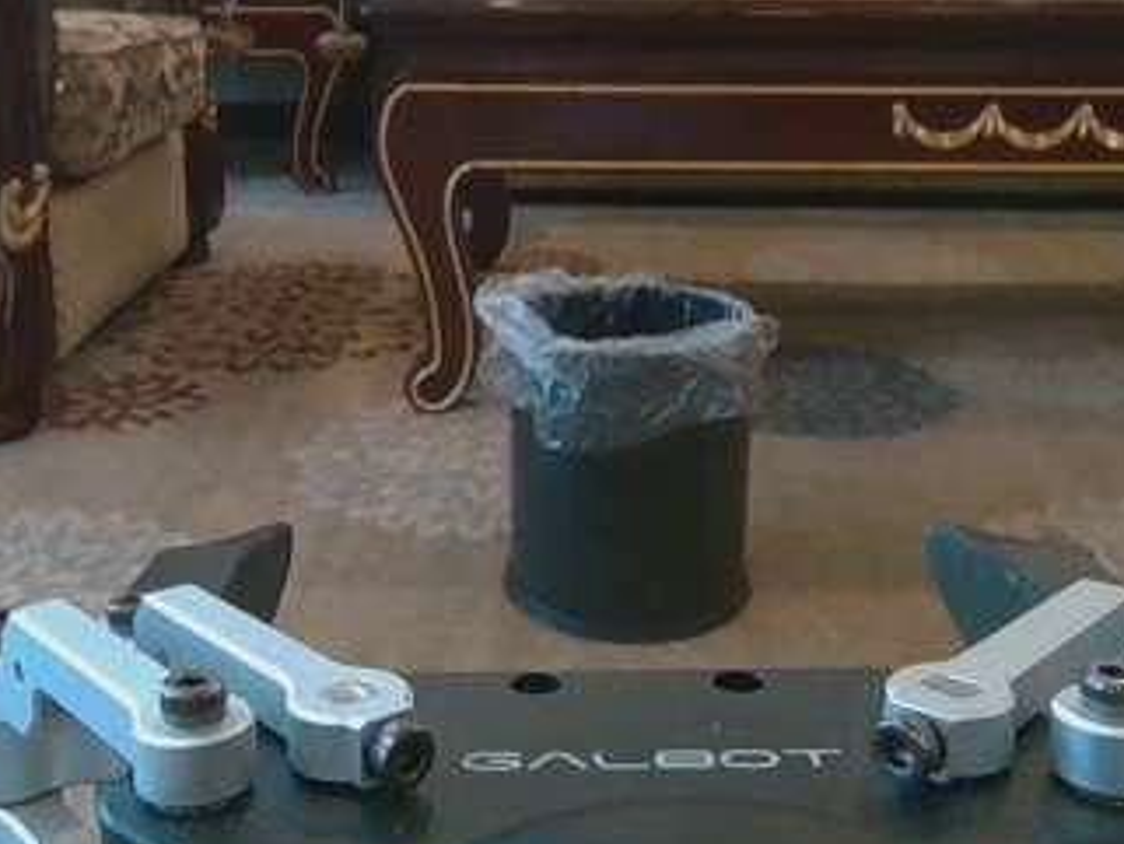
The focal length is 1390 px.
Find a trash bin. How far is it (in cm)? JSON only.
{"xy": [625, 376], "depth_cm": 113.1}
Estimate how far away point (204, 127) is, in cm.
237.3
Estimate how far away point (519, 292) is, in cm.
126.1
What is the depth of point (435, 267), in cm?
169.8
